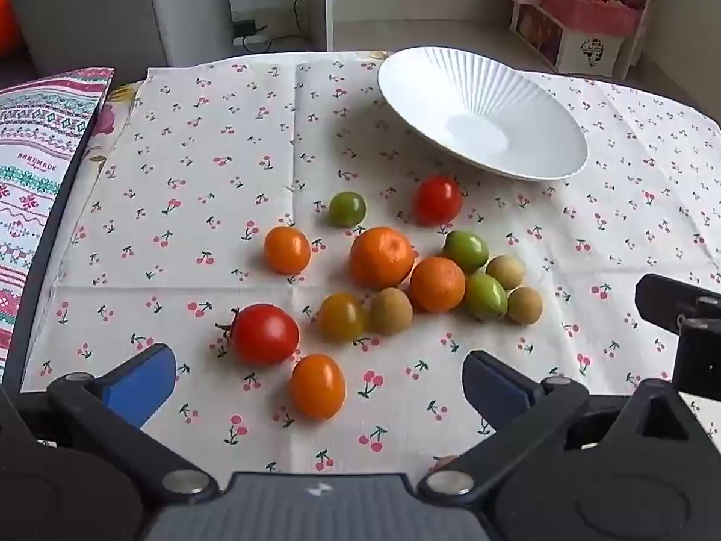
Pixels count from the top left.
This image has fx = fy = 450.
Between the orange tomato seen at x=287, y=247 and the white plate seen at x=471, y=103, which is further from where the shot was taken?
It would be the white plate.
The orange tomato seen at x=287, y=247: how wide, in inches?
Just about 1.2 inches.
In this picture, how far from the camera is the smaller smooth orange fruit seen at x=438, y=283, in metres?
Around 0.276 metres.
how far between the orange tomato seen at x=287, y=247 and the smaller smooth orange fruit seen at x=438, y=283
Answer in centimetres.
~10.2 centimetres
